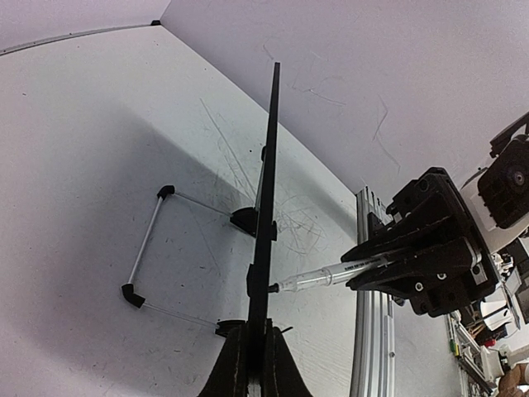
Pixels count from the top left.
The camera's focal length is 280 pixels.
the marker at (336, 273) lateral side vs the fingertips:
Right.
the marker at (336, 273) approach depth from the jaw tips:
4 centimetres.
